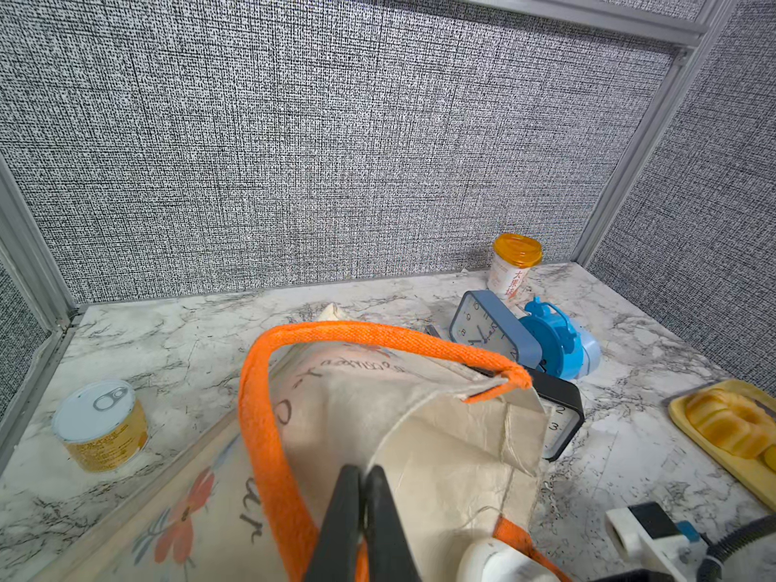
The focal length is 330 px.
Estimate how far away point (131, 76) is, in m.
0.44
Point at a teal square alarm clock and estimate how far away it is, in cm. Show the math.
Position in the image: (486, 326)
Endpoints: (456, 310), (535, 338)
Apparent size = √((535 - 456)² + (338 - 310)²) = 84 px
Physical size ≈ 12.6 cm
Distance = focal length × physical size / apparent size = 330 × 12.6 / 84 = 49.5 cm
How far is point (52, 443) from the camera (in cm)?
37.6
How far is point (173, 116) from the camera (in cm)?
47.5
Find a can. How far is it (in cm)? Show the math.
Position in the image: (98, 423)
Endpoints: (79, 389), (126, 460)
Apparent size = √((126 - 79)² + (460 - 389)²) = 85 px
Physical size ≈ 9.0 cm
Distance = focal length × physical size / apparent size = 330 × 9.0 / 85 = 34.9 cm
